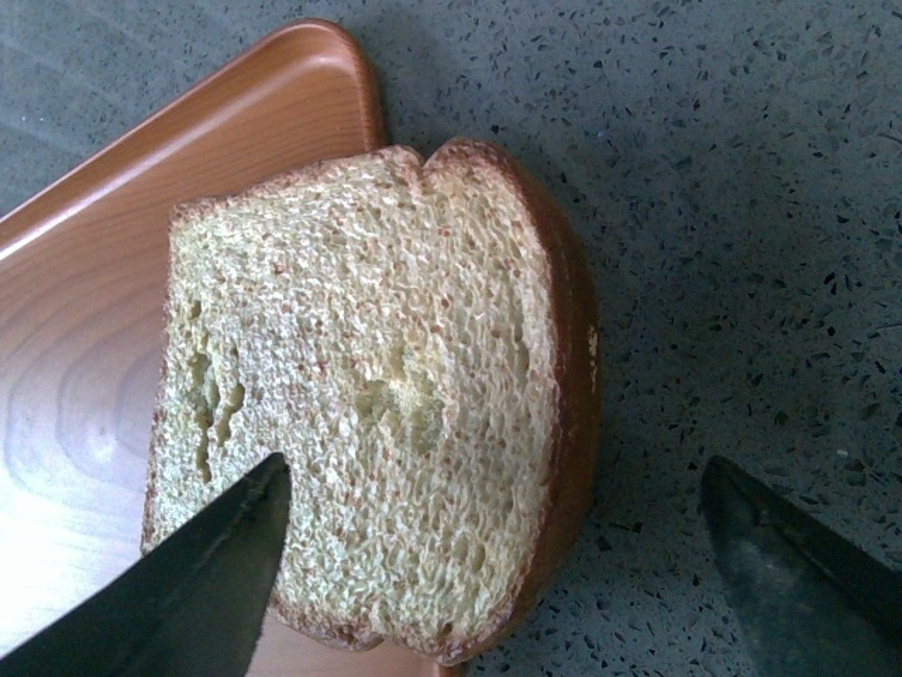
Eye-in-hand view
The wooden tray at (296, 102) lies roughly one hundred fifty-two millimetres from the fingertips.
